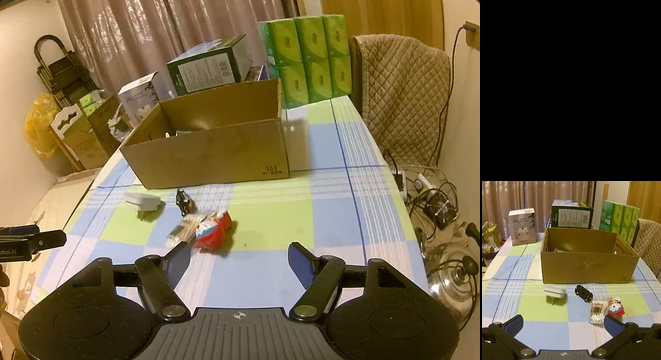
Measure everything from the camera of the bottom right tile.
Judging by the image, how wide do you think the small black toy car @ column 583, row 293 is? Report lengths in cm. Best guess: 3 cm.
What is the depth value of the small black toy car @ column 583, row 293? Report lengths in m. It's about 0.39 m away.
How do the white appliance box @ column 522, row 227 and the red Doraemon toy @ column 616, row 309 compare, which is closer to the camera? Looks like the red Doraemon toy.
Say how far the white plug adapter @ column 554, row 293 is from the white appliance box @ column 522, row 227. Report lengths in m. Estimated: 0.43 m.
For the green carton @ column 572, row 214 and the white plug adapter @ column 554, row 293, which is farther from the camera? The green carton is more distant.
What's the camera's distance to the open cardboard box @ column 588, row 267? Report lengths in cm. About 39 cm.
